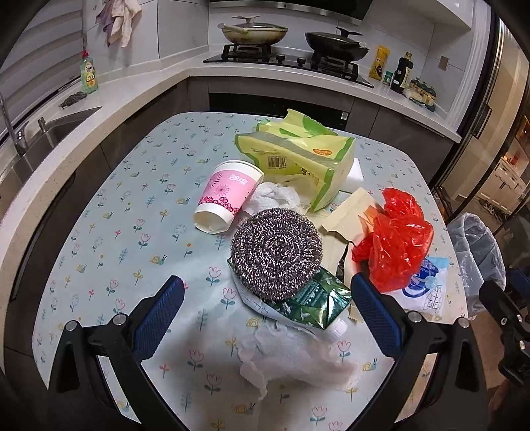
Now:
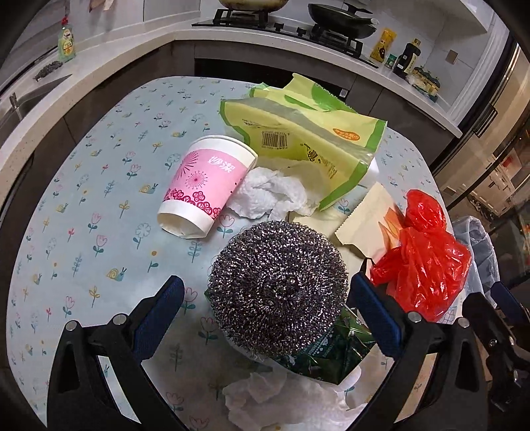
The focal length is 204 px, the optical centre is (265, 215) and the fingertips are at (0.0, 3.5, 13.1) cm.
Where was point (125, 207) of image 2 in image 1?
[164, 214]
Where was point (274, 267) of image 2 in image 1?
[269, 232]
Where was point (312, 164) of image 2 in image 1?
[304, 177]
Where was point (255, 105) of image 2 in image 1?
[259, 137]
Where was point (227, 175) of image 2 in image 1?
[242, 186]
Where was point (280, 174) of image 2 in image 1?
[280, 186]
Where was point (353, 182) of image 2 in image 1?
[327, 185]
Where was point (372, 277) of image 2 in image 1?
[354, 256]
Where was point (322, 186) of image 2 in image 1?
[311, 191]
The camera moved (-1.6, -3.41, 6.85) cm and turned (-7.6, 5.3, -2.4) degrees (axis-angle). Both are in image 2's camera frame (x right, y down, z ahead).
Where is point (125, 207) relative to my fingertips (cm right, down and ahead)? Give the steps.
In image 1: (164, 214)
Lens distortion: significant, but it mostly cancels in the depth
Without the rotation = (164, 214) rotated by (7.6, -5.3, 2.4) degrees = (139, 181)
Parallax in y = 181 - 207 = -26 px
Pixels from centre = 181 - 215 = -34 px
Depth = (focal length * move down - pixels from centre * move ahead) / parallax = (204 * (-3.41) - (-34) * 6.85) / (-26) = (-695.64 - (-232.9)) / (-26) = -462.74 / (-26) = 17.8 cm
Right of the camera ~ -14.8 cm
Down from the camera ~ -0.8 cm
Offset = (right, down, depth) - fingertips = (-14.8, -0.8, 17.8) - (0.0, 3.5, 13.1) = (-14.8, -4.3, 4.7) cm
Would closing now pinch that exact spot? no
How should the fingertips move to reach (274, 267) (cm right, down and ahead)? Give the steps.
In image 1: (269, 232)
Lens distortion: small
Without the rotation = (269, 232) rotated by (7.6, -5.3, 2.4) degrees = (250, 205)
Parallax in y = 205 - 267 = -62 px
Pixels from centre = 205 - 215 = -10 px
Depth = (focal length * move down - pixels from centre * move ahead) / parallax = (204 * (-3.41) - (-10) * 6.85) / (-62) = (-695.64 - (-68.5)) / (-62) = -627.14 / (-62) = 10.1 cm
Right of the camera = (x - centre x) * depth / focal length = (274 - 265) * 10.1 / 204 = 0.4 cm
Down from the camera = (y - centre y) * depth / focal length = (267 - 215) * 10.1 / 204 = 2.6 cm
Offset = (right, down, depth) - fingertips = (0.4, 2.6, 10.1) - (0.0, 3.5, 13.1) = (0.4, -0.9, -3.0) cm
Would closing now pinch that exact spot? maybe
